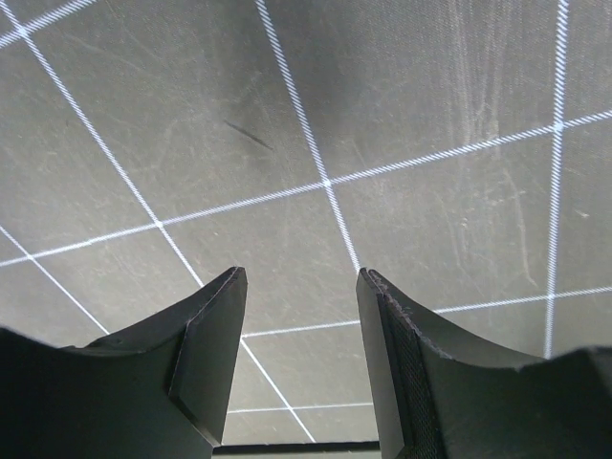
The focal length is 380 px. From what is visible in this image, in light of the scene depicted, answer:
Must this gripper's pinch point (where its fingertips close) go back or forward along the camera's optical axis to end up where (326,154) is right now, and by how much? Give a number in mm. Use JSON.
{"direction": "forward", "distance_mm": 30}

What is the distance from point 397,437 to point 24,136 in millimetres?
223

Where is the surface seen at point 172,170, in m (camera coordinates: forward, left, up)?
(0.196, 0.071, 0.031)

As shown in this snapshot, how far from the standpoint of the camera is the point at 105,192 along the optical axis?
0.210 metres

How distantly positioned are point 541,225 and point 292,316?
0.524 ft

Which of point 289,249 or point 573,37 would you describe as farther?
point 289,249

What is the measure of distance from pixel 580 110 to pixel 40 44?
233 mm

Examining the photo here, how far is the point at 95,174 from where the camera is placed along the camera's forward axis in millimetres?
204

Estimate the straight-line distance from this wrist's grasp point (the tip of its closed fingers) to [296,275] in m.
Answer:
0.085

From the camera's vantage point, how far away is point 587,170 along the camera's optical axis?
0.554ft

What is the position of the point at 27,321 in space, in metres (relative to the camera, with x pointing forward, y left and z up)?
(0.304, 0.230, -0.076)

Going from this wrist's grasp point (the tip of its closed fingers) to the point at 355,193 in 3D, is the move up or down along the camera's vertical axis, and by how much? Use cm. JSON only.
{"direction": "up", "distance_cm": 3.6}

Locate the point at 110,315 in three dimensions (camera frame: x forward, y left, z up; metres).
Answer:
(0.284, 0.151, -0.066)

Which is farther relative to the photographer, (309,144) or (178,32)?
(309,144)

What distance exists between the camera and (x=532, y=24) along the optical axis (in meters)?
0.137

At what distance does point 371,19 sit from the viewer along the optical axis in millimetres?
142

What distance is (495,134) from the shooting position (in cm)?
16.4

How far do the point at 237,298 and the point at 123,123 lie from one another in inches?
4.43

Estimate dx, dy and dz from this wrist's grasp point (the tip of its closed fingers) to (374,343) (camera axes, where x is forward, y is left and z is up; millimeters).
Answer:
(-34, -23, -17)

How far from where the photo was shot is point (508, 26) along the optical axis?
5.44 inches

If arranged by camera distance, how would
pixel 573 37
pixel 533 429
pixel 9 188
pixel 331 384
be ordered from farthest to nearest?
pixel 331 384
pixel 9 188
pixel 573 37
pixel 533 429

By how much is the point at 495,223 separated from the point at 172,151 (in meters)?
0.169

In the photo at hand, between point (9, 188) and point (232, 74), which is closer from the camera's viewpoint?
point (232, 74)

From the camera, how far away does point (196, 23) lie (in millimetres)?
151

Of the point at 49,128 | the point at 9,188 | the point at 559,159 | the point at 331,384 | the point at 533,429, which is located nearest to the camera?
the point at 533,429

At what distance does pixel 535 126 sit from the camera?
0.524 feet

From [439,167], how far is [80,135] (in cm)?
18.0
